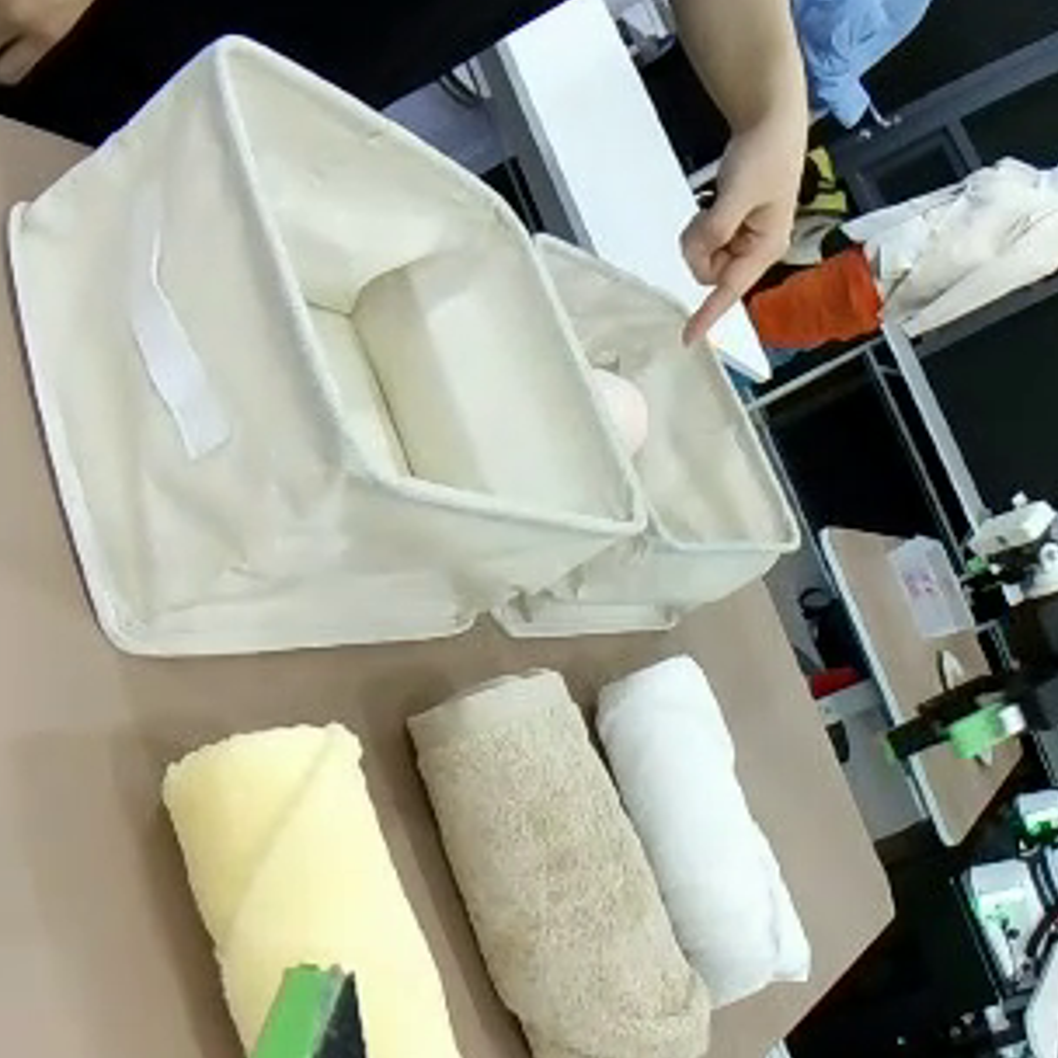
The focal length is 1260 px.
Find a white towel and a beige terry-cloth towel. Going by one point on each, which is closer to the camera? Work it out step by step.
White towel: at (659, 725), depth: about 77.8 cm
Beige terry-cloth towel: at (589, 969), depth: about 55.9 cm
Depths: 55.9 < 77.8
Closer: beige terry-cloth towel
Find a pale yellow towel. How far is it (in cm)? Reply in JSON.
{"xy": [290, 864], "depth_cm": 41.7}
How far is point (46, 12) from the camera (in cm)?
49.2
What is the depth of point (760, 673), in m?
1.15
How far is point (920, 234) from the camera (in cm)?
318.0
